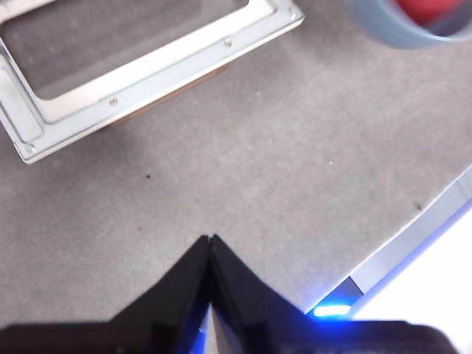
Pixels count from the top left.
**Question:** Please report the left/right offset of the blue bowl at (375, 9) from the gripper.
A) left 13 centimeters B) right 13 centimeters
**Answer:** B)

**Question:** Determine the axial distance between the fingertips and the blue bowl at (375, 9).
A) 21 centimeters B) 43 centimeters
**Answer:** A)

